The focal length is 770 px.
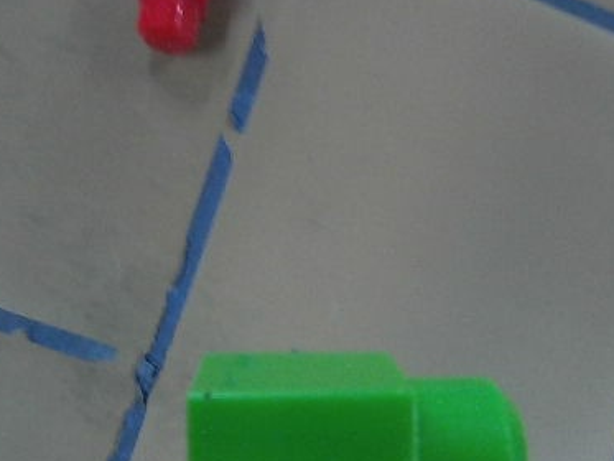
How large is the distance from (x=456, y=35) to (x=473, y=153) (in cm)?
5.9

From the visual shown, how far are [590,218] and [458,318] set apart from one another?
0.085 meters

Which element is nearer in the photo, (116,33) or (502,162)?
(116,33)

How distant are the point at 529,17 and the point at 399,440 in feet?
1.038

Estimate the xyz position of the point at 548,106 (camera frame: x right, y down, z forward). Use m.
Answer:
(0.121, -0.062, 0.389)

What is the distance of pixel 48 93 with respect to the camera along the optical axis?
354mm

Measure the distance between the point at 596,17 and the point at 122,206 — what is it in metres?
0.255

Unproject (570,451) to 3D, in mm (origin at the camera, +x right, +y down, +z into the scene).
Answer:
(132, 111, 379)

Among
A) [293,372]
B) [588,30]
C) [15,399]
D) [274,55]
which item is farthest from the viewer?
[588,30]

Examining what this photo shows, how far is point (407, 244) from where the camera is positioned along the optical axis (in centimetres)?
37.4

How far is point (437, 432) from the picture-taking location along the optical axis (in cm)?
13.2

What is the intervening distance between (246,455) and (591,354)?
0.304m

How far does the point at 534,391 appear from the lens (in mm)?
379

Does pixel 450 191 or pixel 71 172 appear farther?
pixel 450 191

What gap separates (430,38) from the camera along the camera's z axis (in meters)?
0.382

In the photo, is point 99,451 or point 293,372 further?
point 99,451

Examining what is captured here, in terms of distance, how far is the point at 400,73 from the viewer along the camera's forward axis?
1.242ft

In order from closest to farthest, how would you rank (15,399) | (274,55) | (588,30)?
(15,399) < (274,55) < (588,30)

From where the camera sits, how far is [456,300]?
0.376 meters

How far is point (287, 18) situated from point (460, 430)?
278 millimetres

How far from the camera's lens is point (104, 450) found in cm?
34.8

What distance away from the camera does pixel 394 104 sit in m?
0.377

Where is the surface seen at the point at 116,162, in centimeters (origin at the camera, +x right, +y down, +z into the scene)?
(-8.9, -3.2, 35.7)
